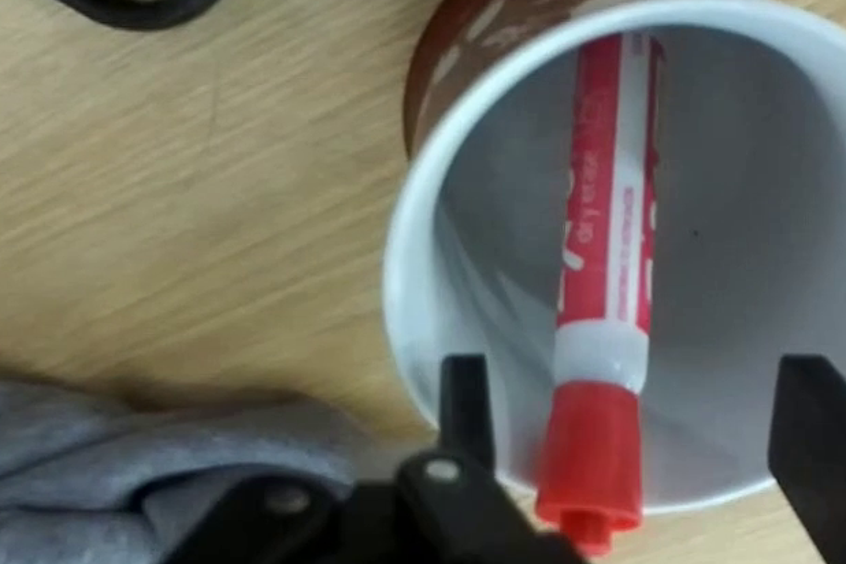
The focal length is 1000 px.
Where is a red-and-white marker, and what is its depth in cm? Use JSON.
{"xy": [587, 462], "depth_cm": 15.9}
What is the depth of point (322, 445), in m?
0.238
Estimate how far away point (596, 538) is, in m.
0.161
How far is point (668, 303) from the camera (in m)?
0.232
